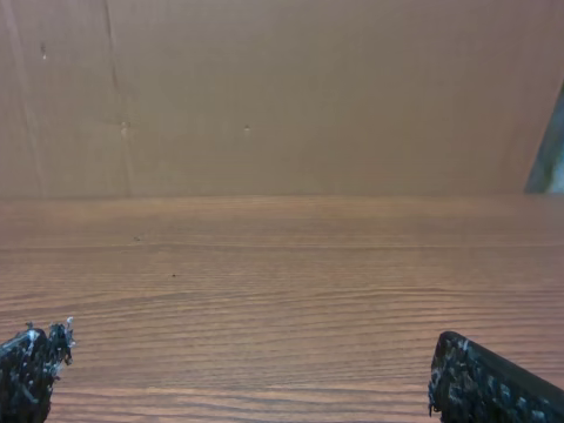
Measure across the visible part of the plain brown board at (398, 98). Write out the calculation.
Real size ≈ 66.0 cm
Edge pixels: (125, 98), (555, 98)
Apparent size = 555 − 125 = 430 px
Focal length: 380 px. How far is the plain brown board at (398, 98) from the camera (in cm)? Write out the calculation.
Distance from the camera = focal length × real size / apparent size = 380 × 66.0 / 430 = 58.3 cm
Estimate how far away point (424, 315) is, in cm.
37.5
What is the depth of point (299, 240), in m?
0.509
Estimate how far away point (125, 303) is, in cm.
39.2
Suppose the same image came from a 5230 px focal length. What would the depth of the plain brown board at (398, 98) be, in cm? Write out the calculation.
Distance from the camera = focal length × real size / apparent size = 5230 × 66.0 / 430 = 802.7 cm
